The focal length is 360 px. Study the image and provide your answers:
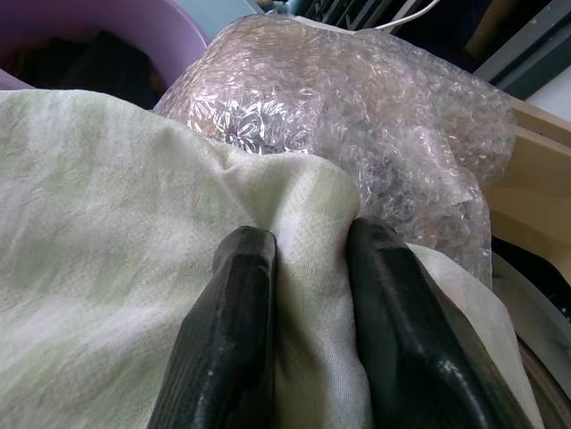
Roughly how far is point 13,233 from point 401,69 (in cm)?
15.3

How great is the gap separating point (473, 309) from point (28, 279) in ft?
0.355

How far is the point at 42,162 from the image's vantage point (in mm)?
94

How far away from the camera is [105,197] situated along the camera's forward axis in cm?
9.8

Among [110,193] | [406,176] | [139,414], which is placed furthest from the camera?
[406,176]

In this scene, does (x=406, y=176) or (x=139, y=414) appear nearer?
(x=139, y=414)

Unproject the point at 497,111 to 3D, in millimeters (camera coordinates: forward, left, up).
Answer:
(178, -105, 49)

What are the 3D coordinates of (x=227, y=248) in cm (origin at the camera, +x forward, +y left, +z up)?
(8.1, 1.3, -0.9)

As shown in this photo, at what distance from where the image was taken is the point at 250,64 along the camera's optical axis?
163 millimetres

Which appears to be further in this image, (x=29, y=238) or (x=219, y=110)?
(x=219, y=110)

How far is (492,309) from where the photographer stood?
10.0cm

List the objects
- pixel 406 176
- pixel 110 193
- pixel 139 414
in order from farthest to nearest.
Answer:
pixel 406 176
pixel 110 193
pixel 139 414

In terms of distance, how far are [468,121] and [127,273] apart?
152mm

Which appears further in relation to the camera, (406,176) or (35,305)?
(406,176)

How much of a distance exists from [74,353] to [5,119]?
67mm

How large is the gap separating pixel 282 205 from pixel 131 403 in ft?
0.181

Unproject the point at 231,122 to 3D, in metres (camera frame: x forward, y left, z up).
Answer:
(0.144, 0.022, 0.034)

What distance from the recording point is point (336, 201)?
3.52 inches

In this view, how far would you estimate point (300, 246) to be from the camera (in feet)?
0.274

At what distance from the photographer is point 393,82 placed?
6.01 inches

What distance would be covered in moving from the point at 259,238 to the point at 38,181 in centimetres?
5.9

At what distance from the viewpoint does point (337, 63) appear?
16.3cm

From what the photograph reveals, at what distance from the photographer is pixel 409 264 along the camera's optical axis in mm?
71
